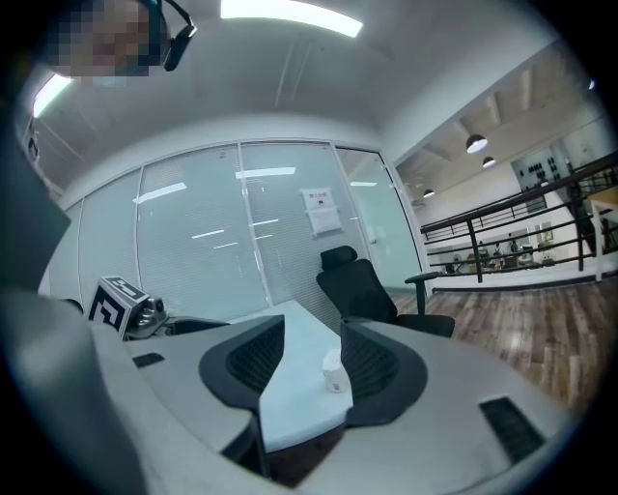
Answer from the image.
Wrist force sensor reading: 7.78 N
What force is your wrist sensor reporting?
My wrist force sensor is reporting 7.78 N.
Distance of the container located at (335, 372) from the lens in m?
Approximately 0.23m
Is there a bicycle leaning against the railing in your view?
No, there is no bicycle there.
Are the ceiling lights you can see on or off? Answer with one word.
On
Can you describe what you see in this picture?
A fisheye view of an office area shows a small white object on a pale table between two dark gripper fingers, with a black office chair, frosted glass panels and a railing beyond.
Estimate the true distance between the container located at (335, 372) and the point at (367, 245). (Unit: m)
Approximately 1.44m
Give the depth of the point at (263, 160) relative to the camera. (Unit: m)
Approximately 1.34m
